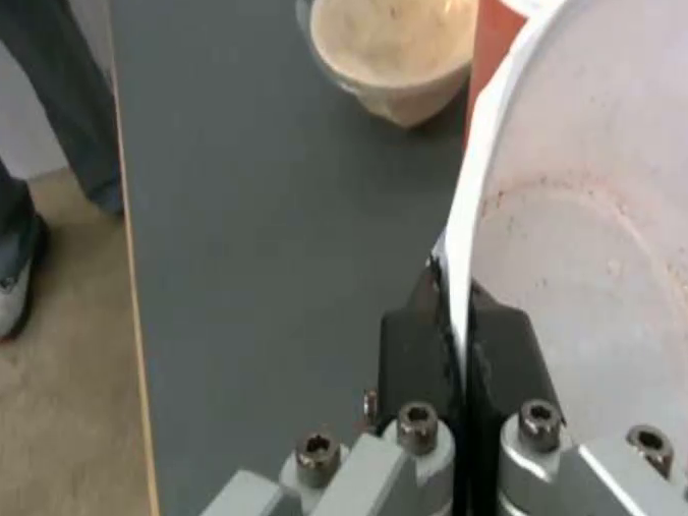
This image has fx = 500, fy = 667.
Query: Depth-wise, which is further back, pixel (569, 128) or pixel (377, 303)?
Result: Pixel (377, 303)
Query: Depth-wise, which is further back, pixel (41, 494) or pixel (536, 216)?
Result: Pixel (41, 494)
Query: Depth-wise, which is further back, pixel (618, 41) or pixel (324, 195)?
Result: Pixel (324, 195)
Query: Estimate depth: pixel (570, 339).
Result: Approx. 18 cm
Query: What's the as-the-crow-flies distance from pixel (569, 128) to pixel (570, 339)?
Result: Approx. 6 cm
